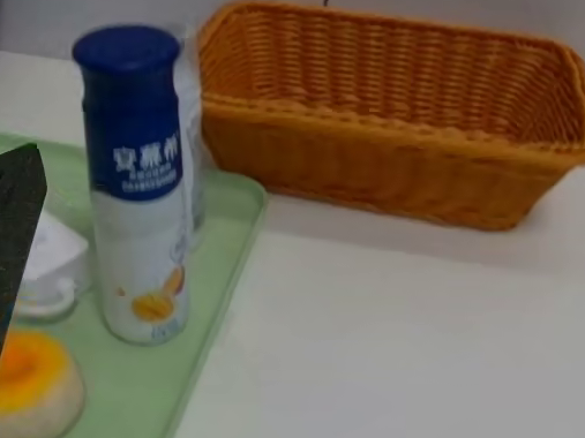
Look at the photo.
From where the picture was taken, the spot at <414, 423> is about 40.4 cm away.
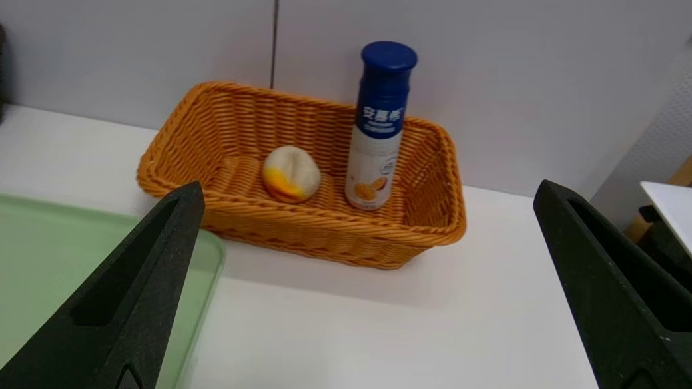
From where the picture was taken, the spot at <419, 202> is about 48.1 cm away.
